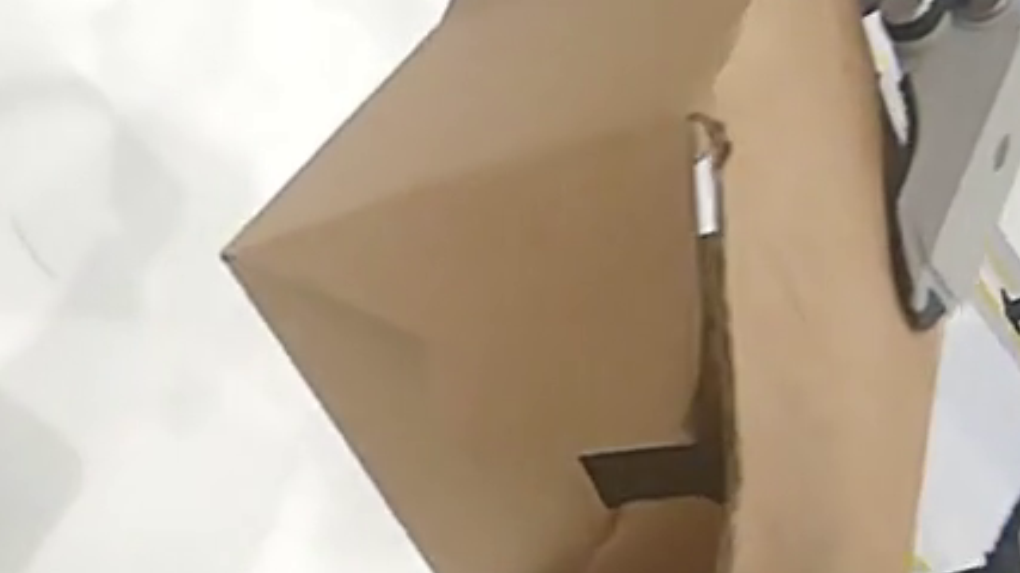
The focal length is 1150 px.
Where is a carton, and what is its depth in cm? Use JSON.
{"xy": [576, 263], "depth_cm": 14.0}
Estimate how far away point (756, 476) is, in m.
0.13
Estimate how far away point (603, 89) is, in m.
0.14
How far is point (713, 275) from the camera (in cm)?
13.1
